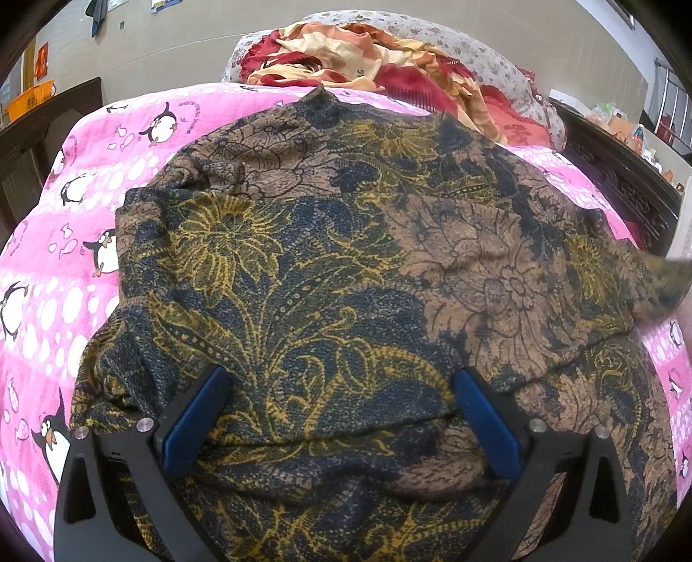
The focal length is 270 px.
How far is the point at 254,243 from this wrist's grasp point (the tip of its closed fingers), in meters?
0.079

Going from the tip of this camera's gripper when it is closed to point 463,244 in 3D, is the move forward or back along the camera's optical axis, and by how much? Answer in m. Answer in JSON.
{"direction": "forward", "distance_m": 0.022}

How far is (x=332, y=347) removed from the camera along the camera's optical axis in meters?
0.109

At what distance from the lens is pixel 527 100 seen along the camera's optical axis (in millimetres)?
641

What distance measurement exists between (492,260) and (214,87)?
0.302 metres

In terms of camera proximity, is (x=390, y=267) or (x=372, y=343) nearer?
(x=372, y=343)

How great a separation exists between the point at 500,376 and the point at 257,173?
0.656 ft

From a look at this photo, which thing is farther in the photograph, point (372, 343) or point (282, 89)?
point (282, 89)

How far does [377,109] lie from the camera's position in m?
0.208

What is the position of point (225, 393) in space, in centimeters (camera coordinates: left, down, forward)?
(4.6, 4.1, 9.3)

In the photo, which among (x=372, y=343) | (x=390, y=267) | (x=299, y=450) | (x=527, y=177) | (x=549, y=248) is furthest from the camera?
(x=527, y=177)

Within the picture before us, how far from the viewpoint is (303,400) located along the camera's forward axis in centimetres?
9.5

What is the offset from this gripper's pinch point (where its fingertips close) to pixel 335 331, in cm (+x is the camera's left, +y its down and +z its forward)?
(0.2, -1.7, -1.7)

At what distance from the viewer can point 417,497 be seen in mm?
73

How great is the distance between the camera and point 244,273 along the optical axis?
5.16 inches

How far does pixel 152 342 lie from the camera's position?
0.089 meters

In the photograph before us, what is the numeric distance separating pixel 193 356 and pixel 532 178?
327mm

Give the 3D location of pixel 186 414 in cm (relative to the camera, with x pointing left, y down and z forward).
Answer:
(5.0, 4.0, 6.7)

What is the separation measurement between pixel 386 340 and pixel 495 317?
66 millimetres

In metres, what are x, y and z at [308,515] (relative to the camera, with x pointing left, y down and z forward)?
(0.012, 0.081, 0.069)

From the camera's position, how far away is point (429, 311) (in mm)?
121

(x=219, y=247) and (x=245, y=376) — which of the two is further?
(x=219, y=247)

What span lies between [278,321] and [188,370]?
1.82 inches

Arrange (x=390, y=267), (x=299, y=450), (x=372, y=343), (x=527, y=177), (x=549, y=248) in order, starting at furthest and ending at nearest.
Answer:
(x=527, y=177)
(x=549, y=248)
(x=390, y=267)
(x=372, y=343)
(x=299, y=450)

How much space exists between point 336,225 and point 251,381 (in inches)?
3.83

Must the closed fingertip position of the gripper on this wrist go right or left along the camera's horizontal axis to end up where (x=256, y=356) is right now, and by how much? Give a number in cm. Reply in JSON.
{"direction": "left", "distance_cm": 3.6}

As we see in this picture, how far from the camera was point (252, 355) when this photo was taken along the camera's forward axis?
106 mm
